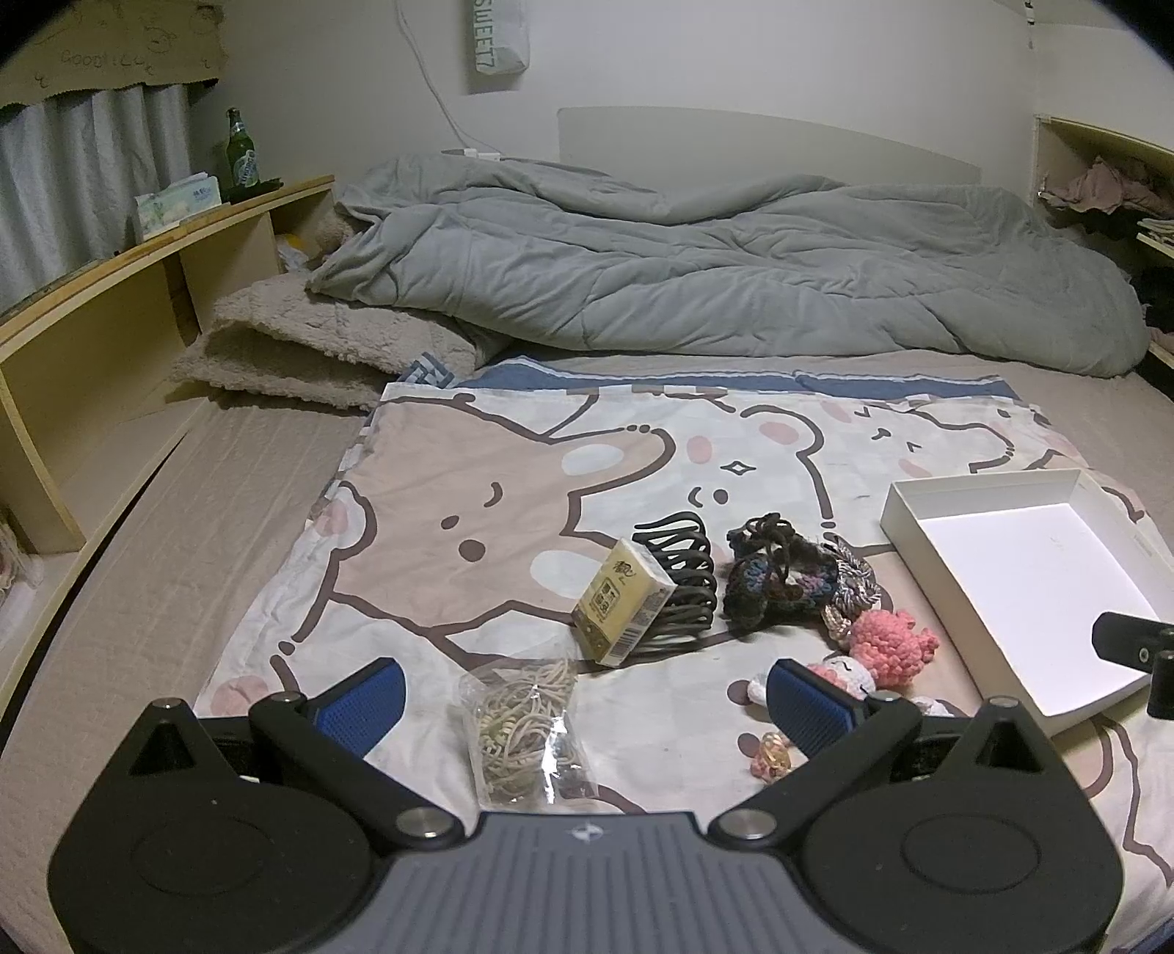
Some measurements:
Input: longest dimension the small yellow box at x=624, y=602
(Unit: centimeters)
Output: 8.8 cm
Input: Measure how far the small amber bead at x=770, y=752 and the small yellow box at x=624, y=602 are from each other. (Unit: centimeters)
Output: 13.8 cm
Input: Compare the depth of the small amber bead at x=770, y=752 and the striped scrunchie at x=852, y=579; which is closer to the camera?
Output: the small amber bead
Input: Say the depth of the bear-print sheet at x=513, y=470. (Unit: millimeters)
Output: 575 mm
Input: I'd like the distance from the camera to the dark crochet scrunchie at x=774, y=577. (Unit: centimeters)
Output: 38.6 cm
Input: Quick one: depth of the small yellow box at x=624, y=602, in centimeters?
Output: 36.5 cm
